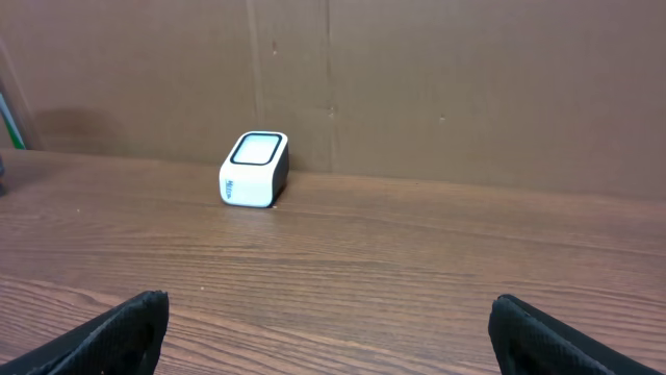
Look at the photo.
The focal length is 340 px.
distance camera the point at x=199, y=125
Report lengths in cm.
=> The depth of the point at x=199, y=125 is 69.8 centimeters.
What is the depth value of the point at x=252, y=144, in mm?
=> The point at x=252, y=144 lies at roughly 568 millimeters from the camera.
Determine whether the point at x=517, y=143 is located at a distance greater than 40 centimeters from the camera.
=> Yep
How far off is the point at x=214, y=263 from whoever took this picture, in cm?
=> The point at x=214, y=263 appears at a camera distance of 41.3 centimeters.
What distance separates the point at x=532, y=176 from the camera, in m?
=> Seen from the camera, the point at x=532, y=176 lies at a depth of 0.570 meters.
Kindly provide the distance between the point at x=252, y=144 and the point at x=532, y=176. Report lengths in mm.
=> In the real scene, the point at x=252, y=144 and the point at x=532, y=176 are separated by 477 millimeters, point to point.
